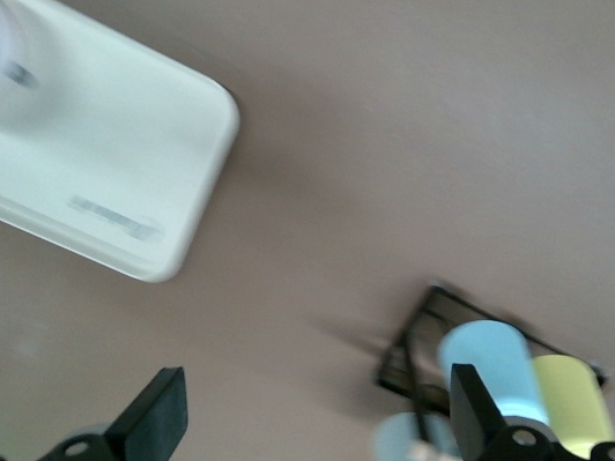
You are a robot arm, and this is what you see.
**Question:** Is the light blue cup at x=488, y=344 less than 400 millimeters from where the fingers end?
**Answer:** yep

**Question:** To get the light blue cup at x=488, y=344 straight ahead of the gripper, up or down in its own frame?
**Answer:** down

